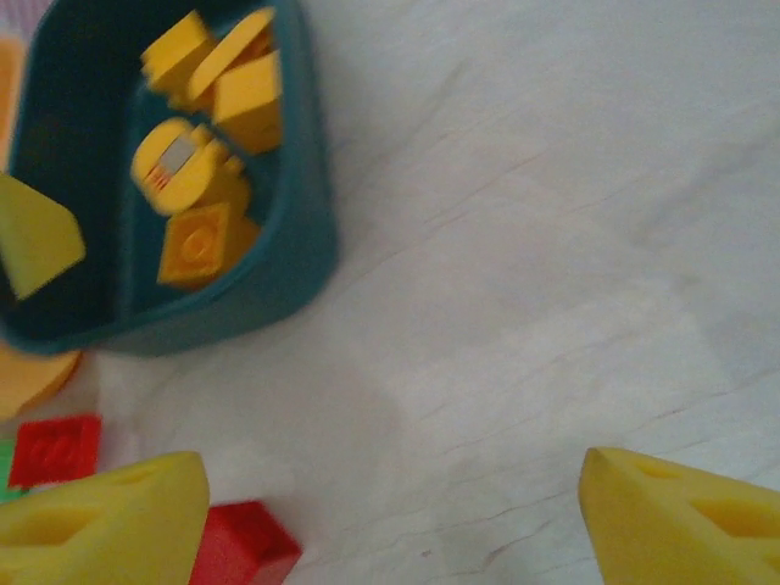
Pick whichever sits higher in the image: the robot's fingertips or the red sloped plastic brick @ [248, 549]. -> The robot's fingertips
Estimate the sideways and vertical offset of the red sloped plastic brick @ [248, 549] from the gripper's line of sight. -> Left 5.1cm and down 8.6cm
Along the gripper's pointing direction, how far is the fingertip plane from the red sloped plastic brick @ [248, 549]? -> 4.6cm
